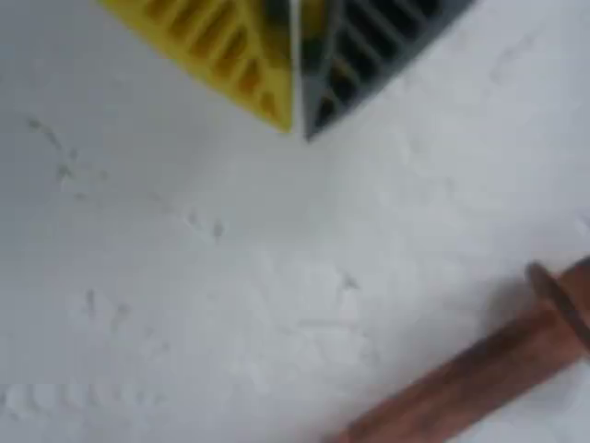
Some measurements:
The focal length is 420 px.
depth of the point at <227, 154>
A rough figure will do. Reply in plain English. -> Somewhere near 161 mm.
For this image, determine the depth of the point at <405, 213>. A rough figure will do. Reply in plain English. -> The camera is 152 mm from the point at <405, 213>.
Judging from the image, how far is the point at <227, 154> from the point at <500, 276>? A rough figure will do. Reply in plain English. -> They're about 108 mm apart.
